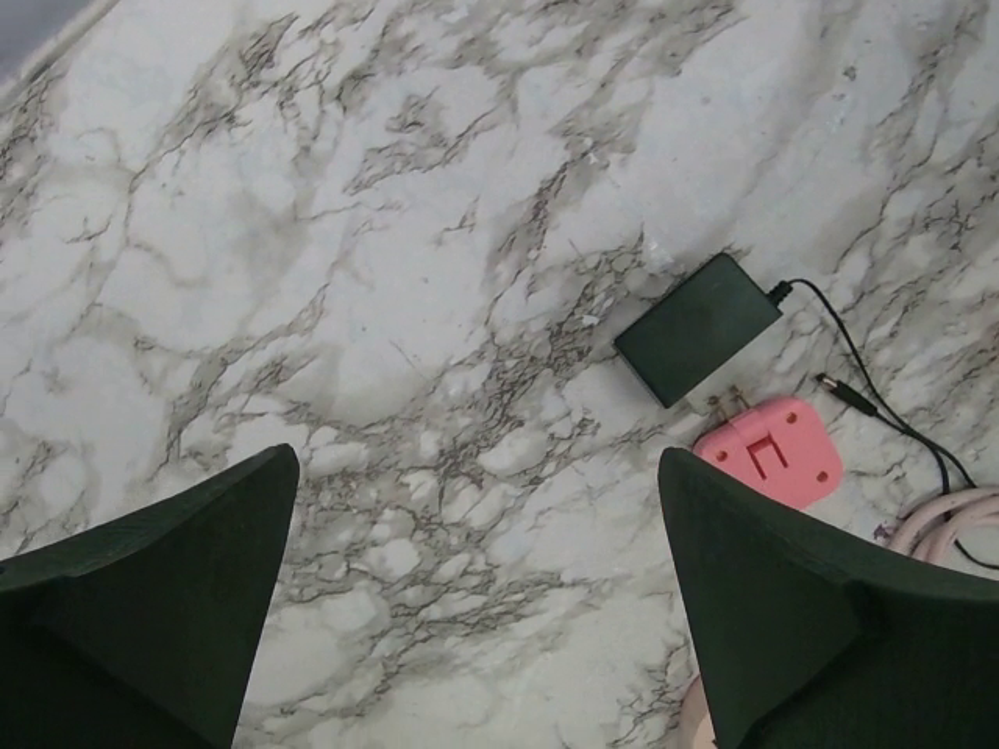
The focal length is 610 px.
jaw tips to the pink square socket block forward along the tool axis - 9.6cm
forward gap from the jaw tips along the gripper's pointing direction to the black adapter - 13.5cm
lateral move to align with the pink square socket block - right 14.7cm
